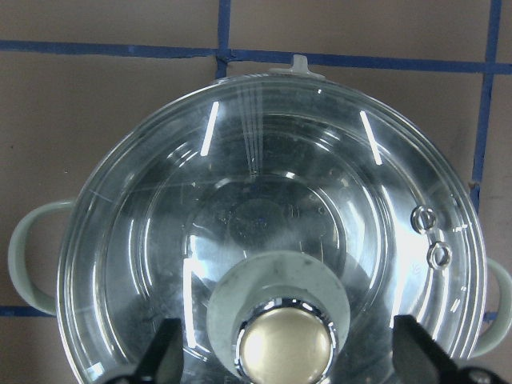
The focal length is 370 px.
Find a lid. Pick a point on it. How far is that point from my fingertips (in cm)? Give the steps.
Where the fingertips would meet: pixel (285, 326), depth ≈ 16.0 cm
Lid: pixel (171, 232), depth ≈ 24.0 cm
Ahead = object depth - fingertip depth = 24.0 - 16.0 = 8.0 cm
Right of the fingertips ≈ -6.7 cm
Down from the fingertips ≈ -3.2 cm
Distance = √(ahead² + right² + down²) = √(8.0² + (-6.7)² + (-3.2)²) = 10.9 cm
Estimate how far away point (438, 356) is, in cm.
11.4
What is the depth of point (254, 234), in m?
0.257
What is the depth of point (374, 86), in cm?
33.1
